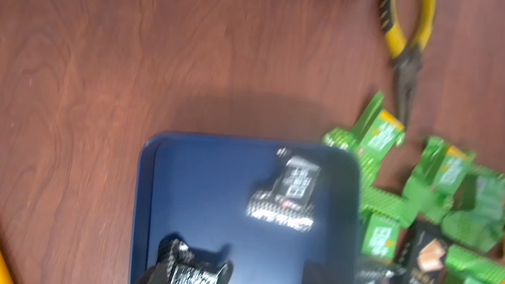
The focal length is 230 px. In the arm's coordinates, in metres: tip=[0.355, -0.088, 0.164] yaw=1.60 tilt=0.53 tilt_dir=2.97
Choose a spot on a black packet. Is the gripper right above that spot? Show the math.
Black packet: pixel (426, 245)
Spot straight below the gripper: (222, 196)
Gap right in the picture ≈ 0.222 m
Gap up in the picture ≈ -0.053 m
Picture right, in the arm's axes = (cos(yaw), sin(yaw)) = (cos(1.60), sin(1.60)) = (-0.029, 1.000)
Picture up, in the arm's axes = (-sin(yaw), cos(yaw)) = (-1.000, -0.029)
Move = gap right · picture right + gap up · picture up = 0.222 · (-0.029, 1.000) + (-0.053) · (-1.000, -0.029) = (0.047, 0.224) m
Goal = tip + move = (0.355, -0.088) + (0.047, 0.224) = (0.402, 0.136) m
Length of the move = √(0.047² + 0.224²) = 0.229 m
Lined up (within 0.02 m)? 0.229 ≥ 0.02, so no
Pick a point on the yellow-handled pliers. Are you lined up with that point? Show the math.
Yellow-handled pliers: pixel (405, 55)
Spot straight below the gripper: (222, 196)
Gap right in the picture ≈ 0.200 m
Gap up in the picture ≈ 0.140 m
Picture right, in the arm's axes = (cos(yaw), sin(yaw)) = (cos(1.60), sin(1.60)) = (-0.029, 1.000)
Picture up, in the arm's axes = (-sin(yaw), cos(yaw)) = (-1.000, -0.029)
Move = gap right · picture right + gap up · picture up = 0.200 · (-0.029, 1.000) + 0.140 · (-1.000, -0.029) = (-0.146, 0.196) m
Goal = tip + move = (0.355, -0.088) + (-0.146, 0.196) = (0.209, 0.108) m
Length of the move = √((-0.146)² + 0.196²) = 0.244 m
Lined up (within 0.02 m)? 0.244 ≥ 0.02, so no
